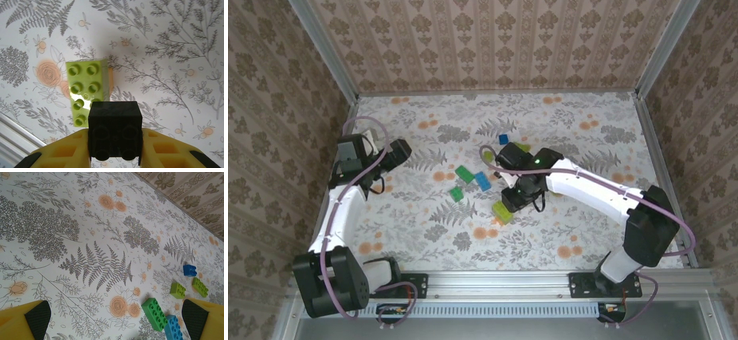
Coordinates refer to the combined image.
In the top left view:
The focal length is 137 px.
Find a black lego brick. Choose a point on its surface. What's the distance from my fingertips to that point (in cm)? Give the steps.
Where the fingertips would meet: at (114, 135), depth ≈ 9.3 cm
Black lego brick: at (115, 120), depth ≈ 8.0 cm
Ahead = object depth - fingertip depth = 8.0 - 9.3 = -1.3 cm
Right of the fingertips ≈ 0.0 cm
Down from the fingertips ≈ -1.4 cm
Distance = √(ahead² + right² + down²) = √((-1.3)² + 0.0² + (-1.4)²) = 1.9 cm
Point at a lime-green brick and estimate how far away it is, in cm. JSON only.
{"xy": [85, 84], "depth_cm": 12.1}
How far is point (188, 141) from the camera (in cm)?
20.7
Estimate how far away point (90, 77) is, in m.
0.119
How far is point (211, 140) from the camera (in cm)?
20.2
